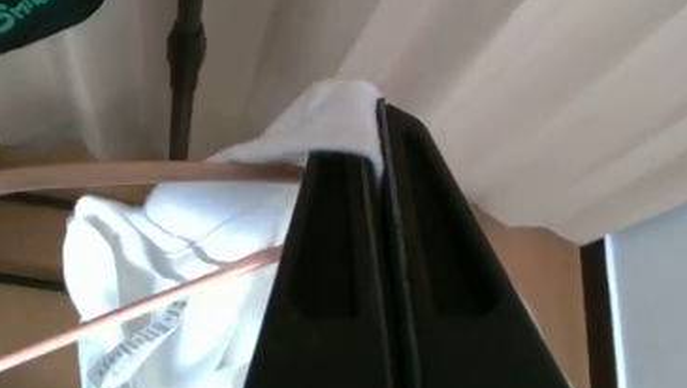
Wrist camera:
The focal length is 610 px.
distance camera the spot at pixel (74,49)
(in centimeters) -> 88
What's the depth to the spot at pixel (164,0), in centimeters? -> 81
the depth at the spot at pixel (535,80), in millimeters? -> 920
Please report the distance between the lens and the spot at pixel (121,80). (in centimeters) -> 104
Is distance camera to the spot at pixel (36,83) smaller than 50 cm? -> No.
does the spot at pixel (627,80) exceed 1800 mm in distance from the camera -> No.
